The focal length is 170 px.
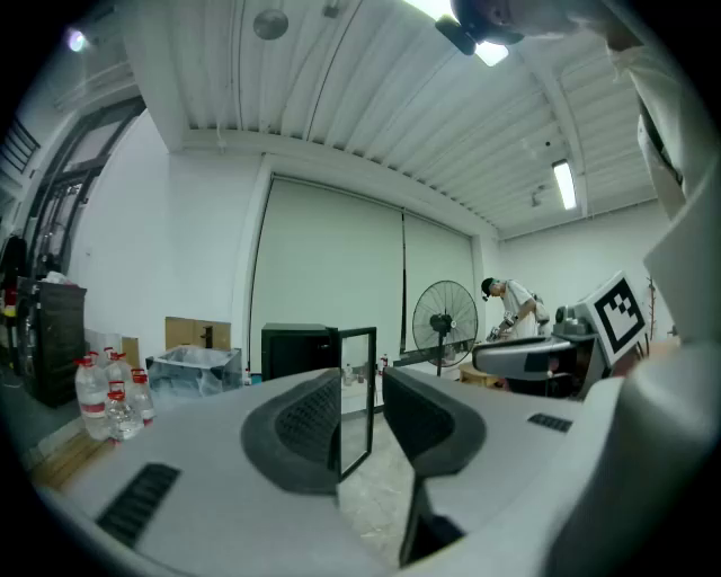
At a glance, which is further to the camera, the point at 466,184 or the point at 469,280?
the point at 469,280

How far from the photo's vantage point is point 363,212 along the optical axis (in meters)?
1.963

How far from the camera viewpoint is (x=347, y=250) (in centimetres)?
182.8

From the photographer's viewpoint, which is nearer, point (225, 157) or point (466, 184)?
point (225, 157)

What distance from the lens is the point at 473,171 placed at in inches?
67.30

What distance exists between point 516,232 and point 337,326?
4078mm

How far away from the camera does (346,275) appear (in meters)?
1.797

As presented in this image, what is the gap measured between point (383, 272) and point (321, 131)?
168.8 cm

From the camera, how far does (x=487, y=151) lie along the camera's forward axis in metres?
1.335

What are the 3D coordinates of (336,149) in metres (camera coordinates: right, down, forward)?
(-0.277, -1.528, 1.573)

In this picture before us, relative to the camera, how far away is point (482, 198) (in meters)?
2.229

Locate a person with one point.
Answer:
[513,305]

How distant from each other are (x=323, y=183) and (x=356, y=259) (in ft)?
3.189

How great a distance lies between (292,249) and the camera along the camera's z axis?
1.574 m

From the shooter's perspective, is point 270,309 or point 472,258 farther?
point 472,258

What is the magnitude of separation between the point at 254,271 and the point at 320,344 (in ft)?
3.367

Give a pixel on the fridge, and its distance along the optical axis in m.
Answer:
(295, 348), 0.793 m

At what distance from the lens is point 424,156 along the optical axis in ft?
5.288

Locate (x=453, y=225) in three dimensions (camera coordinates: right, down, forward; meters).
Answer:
(1.586, -1.057, 2.637)
